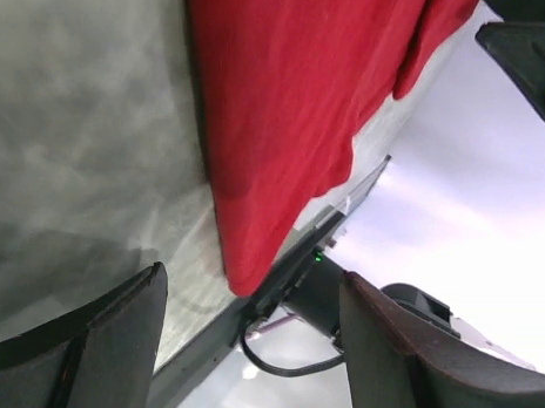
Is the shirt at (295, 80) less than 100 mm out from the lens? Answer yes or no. No.
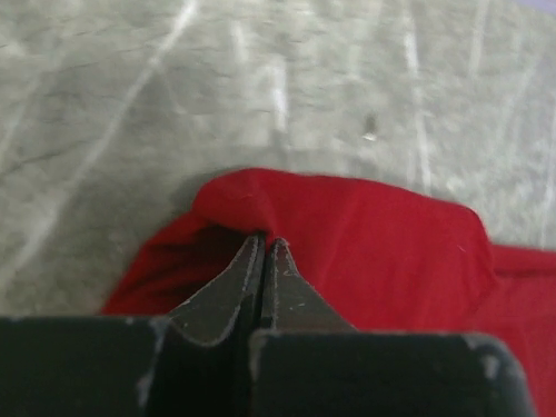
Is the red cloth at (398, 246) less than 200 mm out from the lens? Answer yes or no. No.
